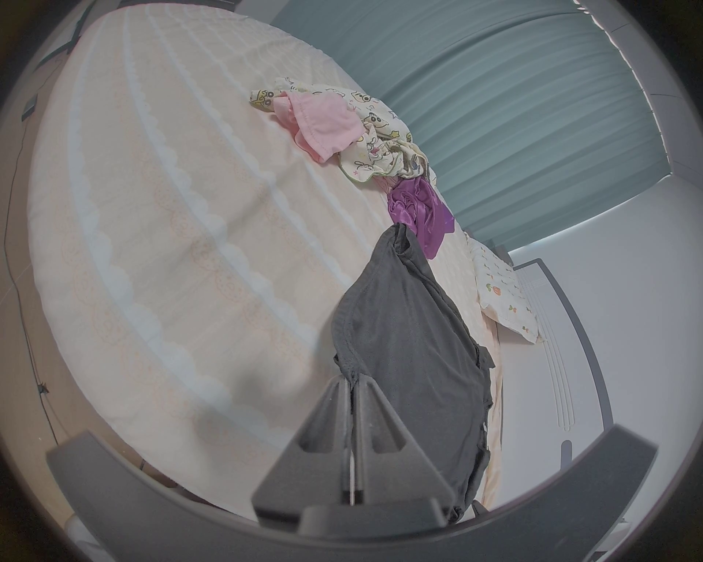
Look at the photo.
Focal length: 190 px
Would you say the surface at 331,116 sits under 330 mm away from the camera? Yes.
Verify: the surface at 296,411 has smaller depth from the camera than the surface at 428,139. Yes.
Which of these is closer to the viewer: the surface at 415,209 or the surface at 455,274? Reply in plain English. That's the surface at 415,209.
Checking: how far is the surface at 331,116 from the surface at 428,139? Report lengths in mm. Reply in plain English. I'd say 1409 mm.
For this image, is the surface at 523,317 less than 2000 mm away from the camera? Yes.
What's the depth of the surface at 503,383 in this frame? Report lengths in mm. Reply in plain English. Close to 612 mm.
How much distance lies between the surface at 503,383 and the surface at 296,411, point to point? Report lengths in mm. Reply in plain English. The distance is about 919 mm.
